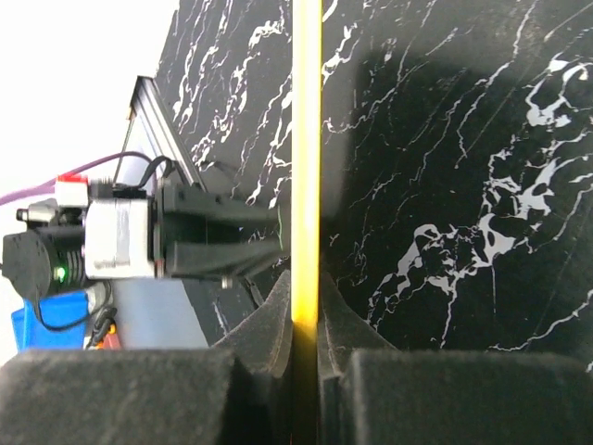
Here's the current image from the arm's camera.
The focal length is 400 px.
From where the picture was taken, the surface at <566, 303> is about 22.8 centimeters away.
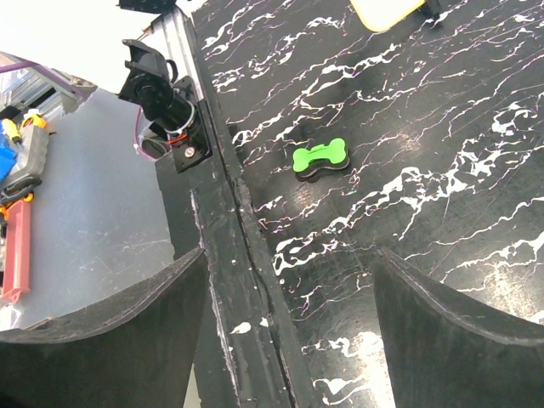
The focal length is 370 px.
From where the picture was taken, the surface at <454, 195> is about 40.0 centimeters away.
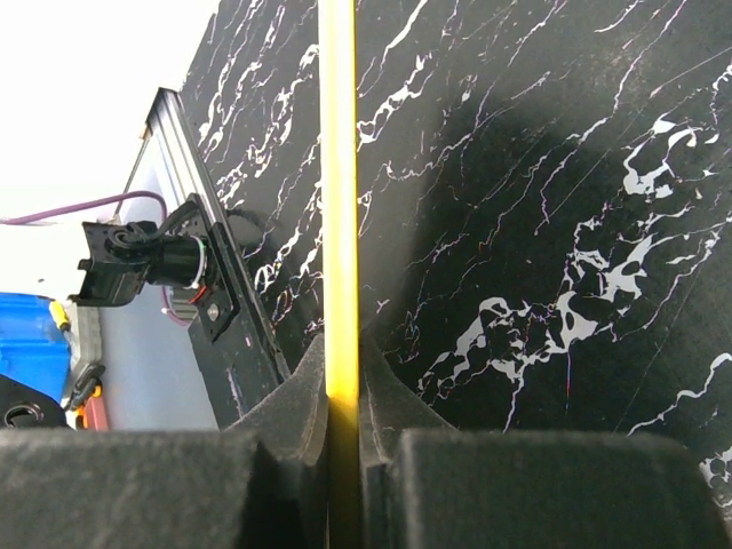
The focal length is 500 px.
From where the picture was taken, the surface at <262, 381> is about 50.2 centimeters away.
